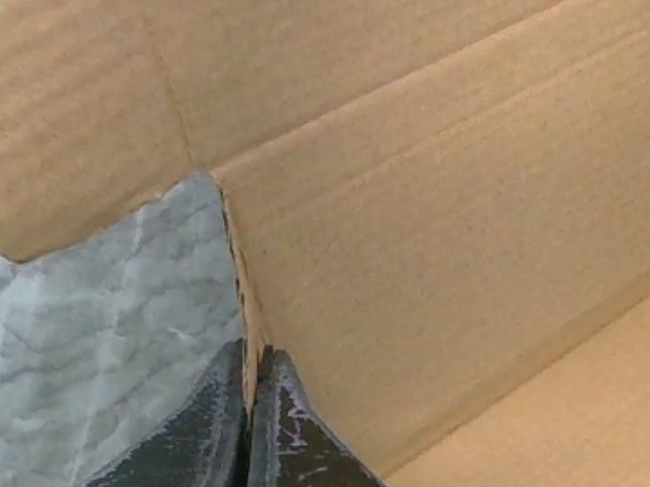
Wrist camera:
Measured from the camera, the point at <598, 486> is 0.250 metres away.
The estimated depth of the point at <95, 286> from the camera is 0.217 metres.
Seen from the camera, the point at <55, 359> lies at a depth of 0.211 metres.
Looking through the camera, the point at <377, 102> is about 0.147 metres away.
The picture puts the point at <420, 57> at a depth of 0.149 metres.
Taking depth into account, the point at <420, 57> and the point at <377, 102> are 0.012 metres apart.
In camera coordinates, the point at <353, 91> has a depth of 0.142 metres.
